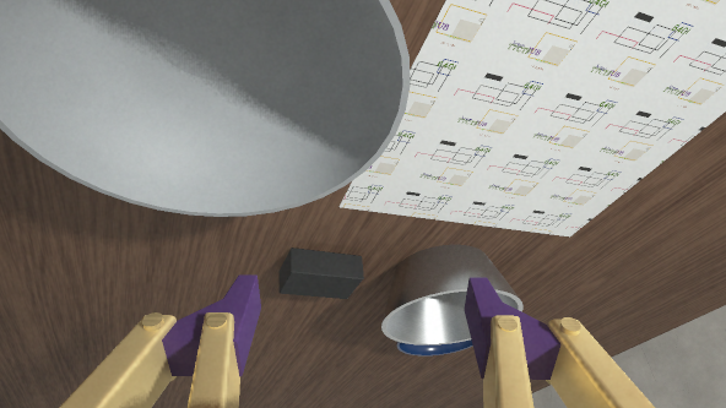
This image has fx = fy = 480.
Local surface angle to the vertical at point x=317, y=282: 90 deg
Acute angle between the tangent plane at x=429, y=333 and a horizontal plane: 71 deg
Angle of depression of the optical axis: 35 deg
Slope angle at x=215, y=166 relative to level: 55 deg
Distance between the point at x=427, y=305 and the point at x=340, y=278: 0.117 m
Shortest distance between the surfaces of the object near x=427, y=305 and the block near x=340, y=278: 0.029 m
